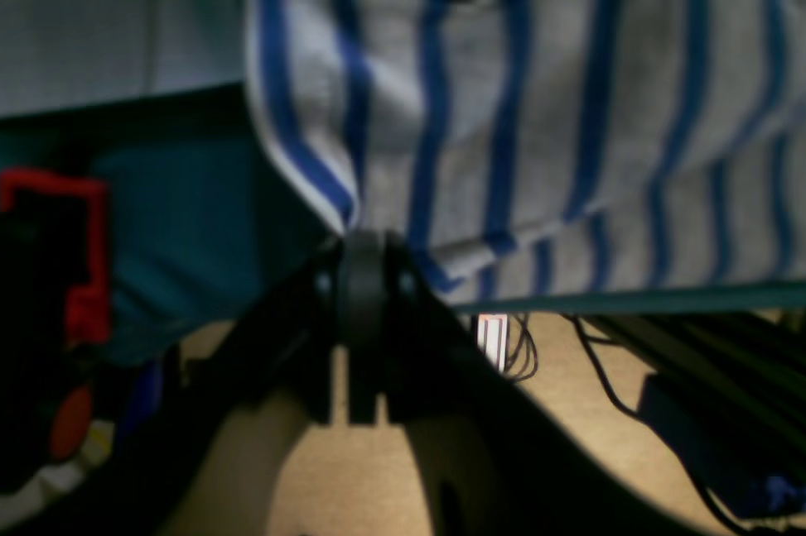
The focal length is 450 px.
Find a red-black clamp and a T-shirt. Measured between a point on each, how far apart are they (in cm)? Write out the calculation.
Red-black clamp: pixel (45, 313), depth: about 13.2 cm
T-shirt: pixel (567, 125), depth: about 13.3 cm
Offset across the image: about 16.4 cm
Depth offset = 13.3 - 13.2 = 0.1 cm
Distance = sqrt(offset across the image^2 + depth offset^2) = sqrt(16.4^2 + 0.1^2) = 16.4 cm
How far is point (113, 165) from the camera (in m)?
0.142
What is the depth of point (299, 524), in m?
1.203
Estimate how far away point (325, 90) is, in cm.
12.5
